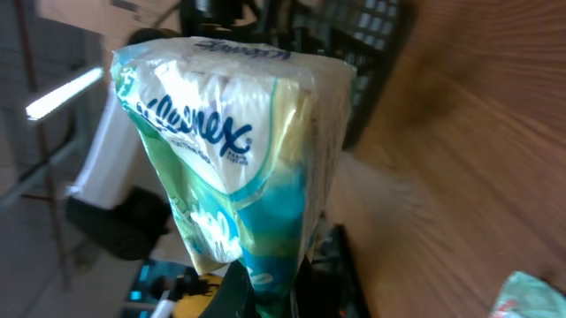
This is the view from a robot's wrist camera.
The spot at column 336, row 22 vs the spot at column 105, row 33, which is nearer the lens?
spot at column 336, row 22
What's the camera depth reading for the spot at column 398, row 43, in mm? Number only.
545
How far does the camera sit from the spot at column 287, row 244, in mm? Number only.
66
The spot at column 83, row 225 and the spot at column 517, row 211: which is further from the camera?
spot at column 83, row 225
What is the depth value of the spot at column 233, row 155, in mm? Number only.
62
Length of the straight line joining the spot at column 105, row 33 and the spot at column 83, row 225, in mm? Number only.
630
